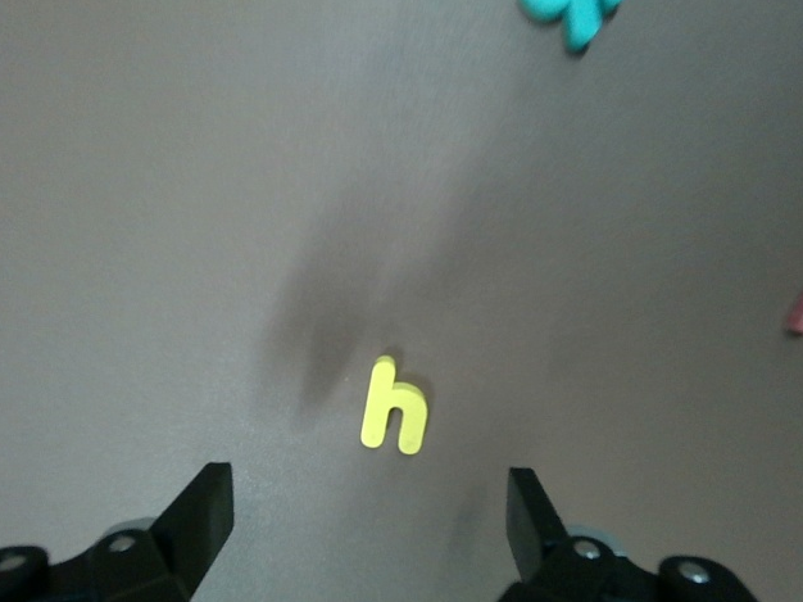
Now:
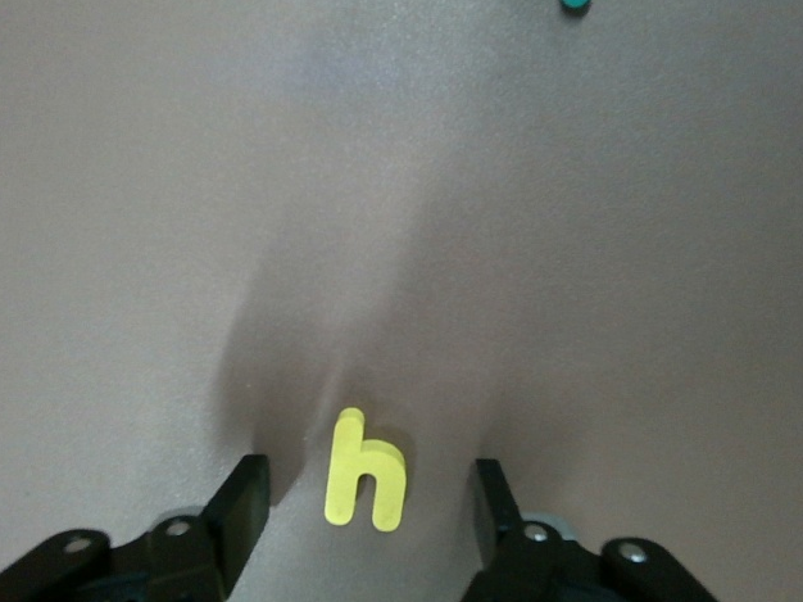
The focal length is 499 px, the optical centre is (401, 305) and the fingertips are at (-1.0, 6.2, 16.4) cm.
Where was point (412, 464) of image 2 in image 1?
[432, 402]
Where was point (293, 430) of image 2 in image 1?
[337, 370]
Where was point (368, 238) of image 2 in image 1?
[406, 221]
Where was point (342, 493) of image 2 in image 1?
[375, 421]
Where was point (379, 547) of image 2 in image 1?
[402, 468]
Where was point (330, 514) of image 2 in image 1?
[365, 438]
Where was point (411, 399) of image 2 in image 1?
[434, 351]
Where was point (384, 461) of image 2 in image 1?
[410, 398]
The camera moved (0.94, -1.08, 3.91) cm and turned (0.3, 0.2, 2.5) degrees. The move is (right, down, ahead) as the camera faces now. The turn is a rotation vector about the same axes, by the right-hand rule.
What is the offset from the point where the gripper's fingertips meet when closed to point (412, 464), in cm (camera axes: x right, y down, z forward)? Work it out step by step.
Same point in image 1: (432, 402)
Lens distortion: small
Corrected for the turn = (432, 402) rotated by (-0.3, -0.2, -2.5) degrees = (435, 403)
Parallax in y = 403 − 464 = -61 px
Pixels from centre = 403 − 305 = 98 px
Depth = (focal length × move down − pixels from centre × move ahead) ÷ parallax = (499 × (-1.08) − 98 × 3.91) ÷ (-61) = (-538.92 − 383.18) ÷ (-61) = -922.1 ÷ (-61) = 15.1 cm
Right of the camera = (x − centre x) × depth ÷ focal length = (412 − 401) × 15.1 ÷ 499 = 0.3 cm
Down from the camera = (y − centre y) × depth ÷ focal length = (464 − 305) × 15.1 ÷ 499 = 4.8 cm
Offset = (right, down, depth) − fingertips = (0.3, 4.8, 15.1) − (-1.0, 6.2, 16.4) = (1.3, -1.4, -1.3) cm
Between the fingers? maybe
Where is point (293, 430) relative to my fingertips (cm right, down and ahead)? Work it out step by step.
Same point in image 1: (337, 370)
Lens distortion: small
Corrected for the turn = (337, 370) rotated by (-0.3, -0.2, -2.5) degrees = (338, 375)
Parallax in y = 375 − 430 = -55 px
Pixels from centre = 375 − 305 = 70 px
Depth = (focal length × move down − pixels from centre × move ahead) ÷ parallax = (499 × (-1.08) − 70 × 3.91) ÷ (-55) = (-538.92 − 273.7) ÷ (-55) = -812.62 ÷ (-55) = 14.8 cm
Right of the camera = (x − centre x) × depth ÷ focal length = (293 − 401) × 14.8 ÷ 499 = -3.2 cm
Down from the camera = (y − centre y) × depth ÷ focal length = (430 − 305) × 14.8 ÷ 499 = 3.7 cm
Offset = (right, down, depth) − fingertips = (-3.2, 3.7, 14.8) − (-1.0, 6.2, 16.4) = (-2.2, -2.5, -1.6) cm
Between the fingers? no
